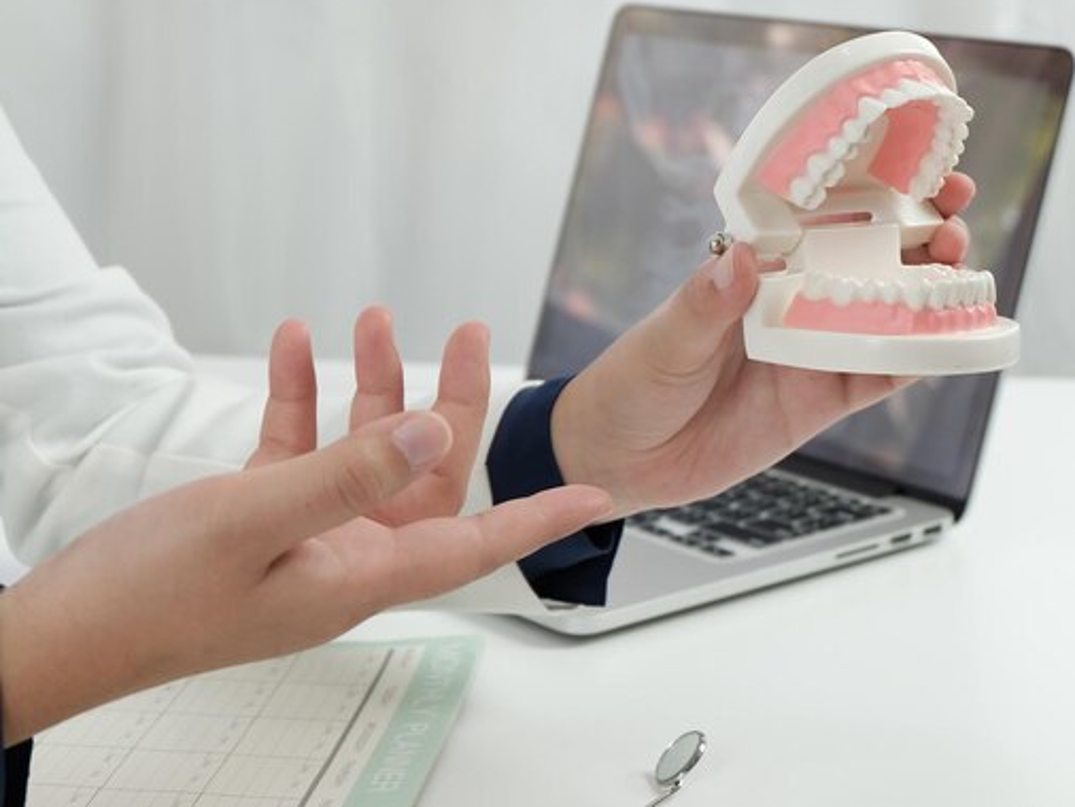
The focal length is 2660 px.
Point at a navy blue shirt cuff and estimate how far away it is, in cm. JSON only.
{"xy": [538, 474], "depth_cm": 100.5}
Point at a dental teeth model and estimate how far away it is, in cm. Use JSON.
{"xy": [861, 219], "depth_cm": 94.0}
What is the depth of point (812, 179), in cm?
88.9
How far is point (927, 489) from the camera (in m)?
1.17
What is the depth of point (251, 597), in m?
0.78
